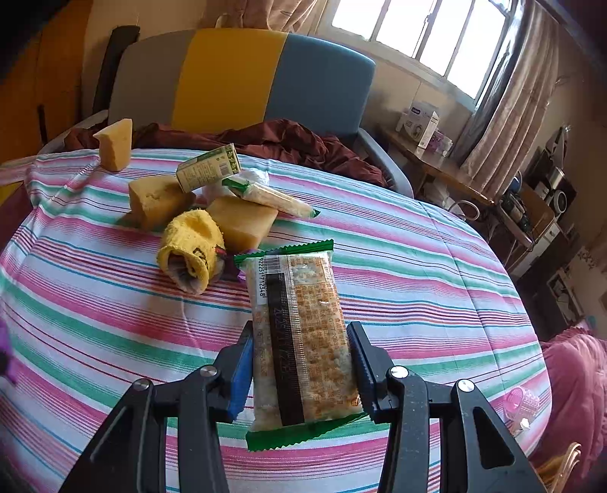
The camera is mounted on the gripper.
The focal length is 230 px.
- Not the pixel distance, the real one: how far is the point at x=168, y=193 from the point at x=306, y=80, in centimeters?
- ~78.4 cm
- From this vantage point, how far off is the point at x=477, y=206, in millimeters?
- Roughly 864 mm from the viewpoint.
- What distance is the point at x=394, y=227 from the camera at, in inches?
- 14.0 in from the camera.
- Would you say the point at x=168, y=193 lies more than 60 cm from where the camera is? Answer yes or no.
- No
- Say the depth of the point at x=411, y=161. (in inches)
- Approximately 30.2 in.
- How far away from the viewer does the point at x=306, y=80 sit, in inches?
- That's 26.6 in.
